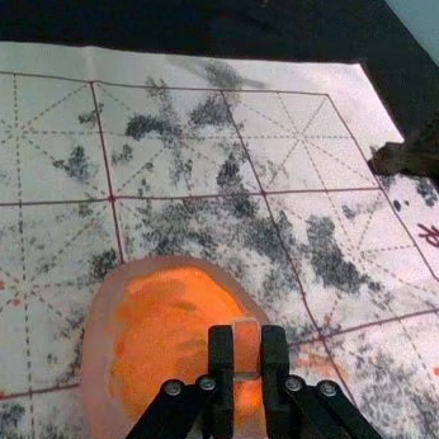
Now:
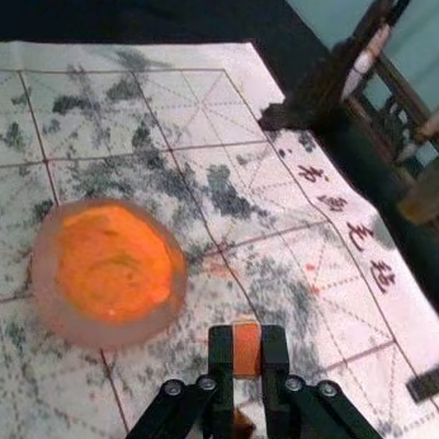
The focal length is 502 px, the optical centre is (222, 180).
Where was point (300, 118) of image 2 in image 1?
[422, 163]
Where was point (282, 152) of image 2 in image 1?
[397, 205]
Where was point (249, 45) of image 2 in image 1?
[358, 67]
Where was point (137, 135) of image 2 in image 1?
[224, 171]
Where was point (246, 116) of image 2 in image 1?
[354, 154]
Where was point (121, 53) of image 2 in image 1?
[209, 68]
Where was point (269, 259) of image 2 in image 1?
[386, 356]
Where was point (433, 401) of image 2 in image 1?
out of view
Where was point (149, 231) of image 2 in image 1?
[232, 304]
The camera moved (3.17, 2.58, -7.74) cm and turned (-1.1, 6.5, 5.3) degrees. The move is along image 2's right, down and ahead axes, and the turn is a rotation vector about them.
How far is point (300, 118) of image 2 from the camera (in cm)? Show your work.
Same point in image 1: (422, 163)
Lens distortion: small
Without the rotation = (422, 163) rotated by (1.1, -6.5, -5.3) degrees = (356, 139)
Parallax in x = 356 - 300 = 56 px
Pixels from centre = 356 - 222 = 134 px
Depth = (focal length * move right - pixels from centre * move ahead) / parallax = (502 * 3.17 - 134 * (-7.74)) / 56 = (1591.34 - (-1037.16)) / 56 = 2628.5 / 56 = 46.9 cm
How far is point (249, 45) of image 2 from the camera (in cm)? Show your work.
Same point in image 1: (358, 67)
Lens distortion: small
Without the rotation = (358, 67) rotated by (1.1, -6.5, -5.3) degrees = (288, 50)
Parallax in x = 288 - 249 = 39 px
Pixels from centre = 288 - 222 = 66 px
Depth = (focal length * move right - pixels from centre * move ahead) / parallax = (502 * 3.17 - 66 * (-7.74)) / 39 = (1591.34 - (-510.84)) / 39 = 2102.18 / 39 = 53.9 cm
